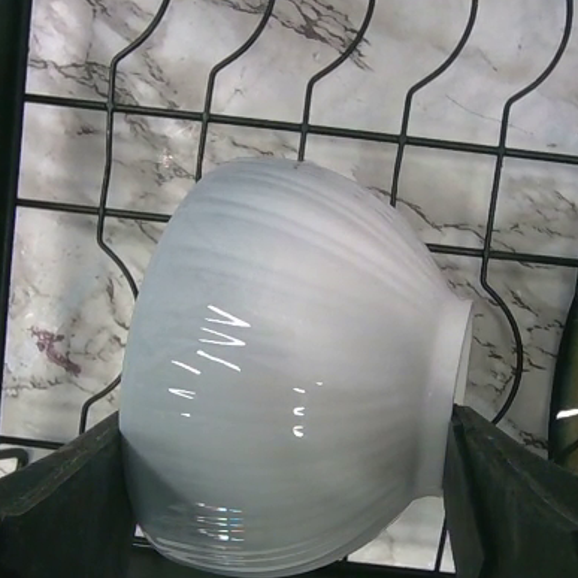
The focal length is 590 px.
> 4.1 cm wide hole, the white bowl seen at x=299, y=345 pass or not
no
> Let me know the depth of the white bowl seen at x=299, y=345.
11.3 cm
